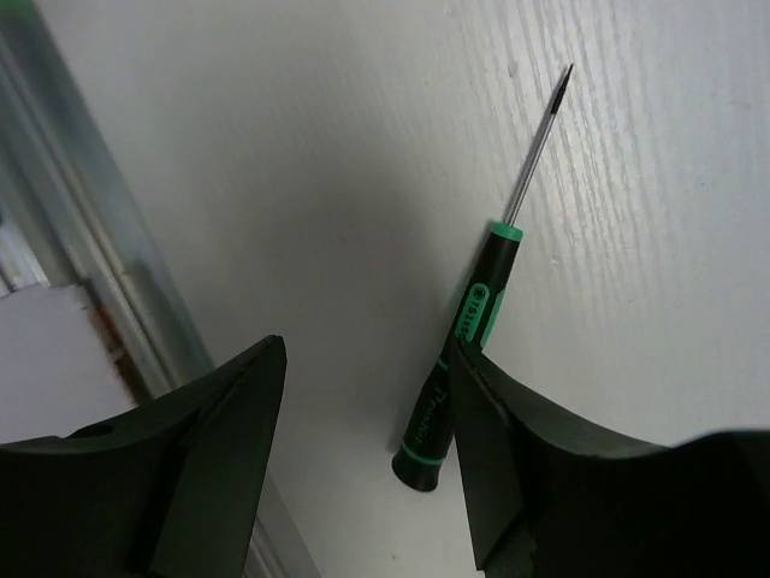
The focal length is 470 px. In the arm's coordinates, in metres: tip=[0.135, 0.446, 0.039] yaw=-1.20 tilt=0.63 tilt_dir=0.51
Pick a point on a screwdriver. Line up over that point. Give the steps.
Screwdriver: at (418, 460)
Going straight down, the gripper lands at: (372, 329)
Offset right in the image ≈ 0.018 m
Offset up in the image ≈ -0.044 m
Image right, in the arm's axes = (cos(yaw), sin(yaw)) = (cos(-1.20), sin(-1.20)) = (0.362, -0.932)
Image up, in the arm's axes = (-sin(yaw), cos(yaw)) = (0.932, 0.362)
Move = offset right × image right + offset up × image up = 0.018 × (0.362, -0.932) + (-0.044) × (0.932, 0.362) = (-0.034, -0.033) m
Goal = tip + move = (0.135, 0.446) + (-0.034, -0.033) = (0.101, 0.413) m
Length of the move = √((-0.034)² + (-0.033)²) = 0.047 m
Lined up already (within 0.02 m)? 0.047 ≥ 0.02, so no
